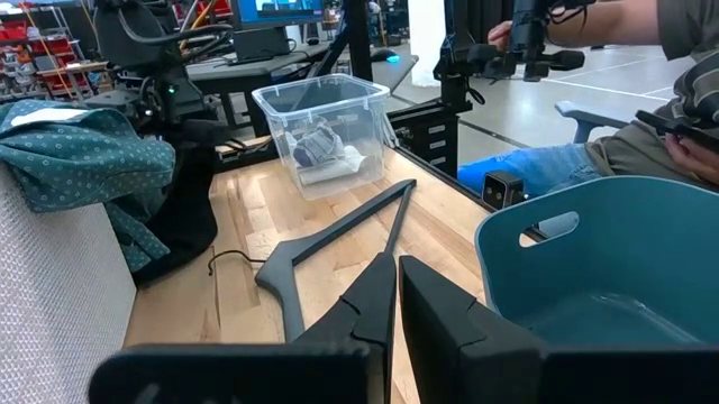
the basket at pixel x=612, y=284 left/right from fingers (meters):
right by 0.23
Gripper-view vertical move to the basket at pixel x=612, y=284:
down
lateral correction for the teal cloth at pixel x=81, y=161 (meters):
left by 0.22
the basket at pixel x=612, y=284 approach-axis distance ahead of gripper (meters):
0.21
